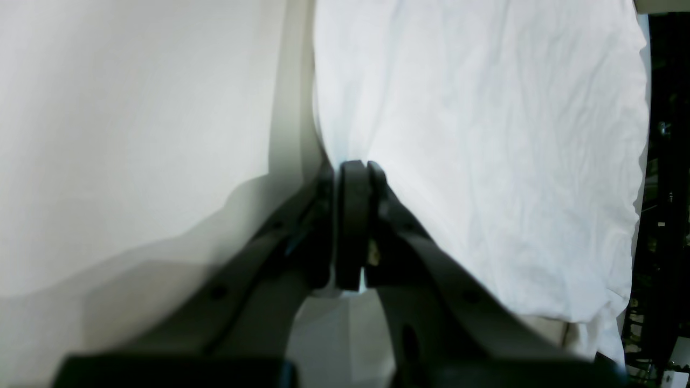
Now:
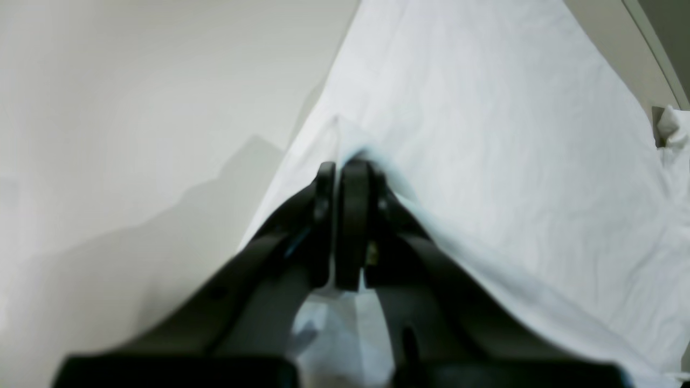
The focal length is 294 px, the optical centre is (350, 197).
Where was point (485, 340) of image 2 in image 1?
on the gripper
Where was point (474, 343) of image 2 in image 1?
on the gripper
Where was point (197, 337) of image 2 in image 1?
on the gripper
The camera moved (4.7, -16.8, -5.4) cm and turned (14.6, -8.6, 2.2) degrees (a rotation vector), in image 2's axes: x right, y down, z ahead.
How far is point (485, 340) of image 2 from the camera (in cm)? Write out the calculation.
Same point in image 1: it moves with the camera, so can't triangulate
Depth ≈ 5.2 cm
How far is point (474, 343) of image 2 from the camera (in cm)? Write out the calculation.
Same point in image 1: it moves with the camera, so can't triangulate
Depth ≈ 5.2 cm
